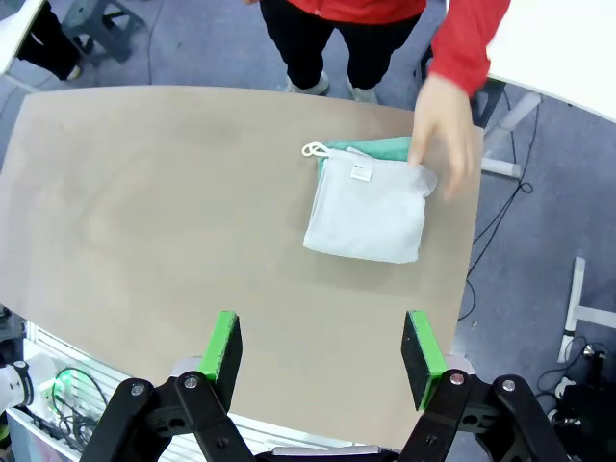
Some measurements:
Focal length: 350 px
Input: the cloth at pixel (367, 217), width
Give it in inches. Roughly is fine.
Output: 7
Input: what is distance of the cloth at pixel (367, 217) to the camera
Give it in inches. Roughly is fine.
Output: 20
